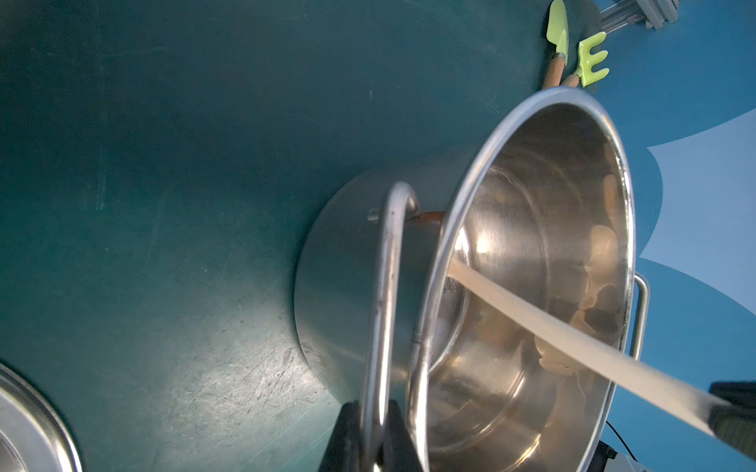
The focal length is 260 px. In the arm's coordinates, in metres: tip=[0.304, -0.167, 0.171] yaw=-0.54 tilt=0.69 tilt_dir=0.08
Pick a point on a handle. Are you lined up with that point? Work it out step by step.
Handle: at (374, 413)
Spot straight below the gripper: (272, 292)
Gap right in the picture ≈ -0.011 m, after correcting for the viewing angle (in raw pixels, the point is right of the landing spot)
Gap up in the picture ≈ 0.006 m, after correcting for the viewing angle (in raw pixels, the point is below the landing spot)
Picture right, in the arm's axes = (cos(yaw), sin(yaw)) = (cos(-0.54), sin(-0.54)) = (0.858, -0.514)
Picture up, in the arm's axes = (-sin(yaw), cos(yaw)) = (0.514, 0.858)
Move = gap right · picture right + gap up · picture up = -0.011 · (0.858, -0.514) + 0.006 · (0.514, 0.858) = (-0.006, 0.011) m
Target = tip + move = (0.304, -0.167) + (-0.006, 0.011) = (0.298, -0.156) m
Distance to move = √((-0.006)² + 0.011²) = 0.013 m
Lined up (within 0.02 m)? 0.013 < 0.02, so yes
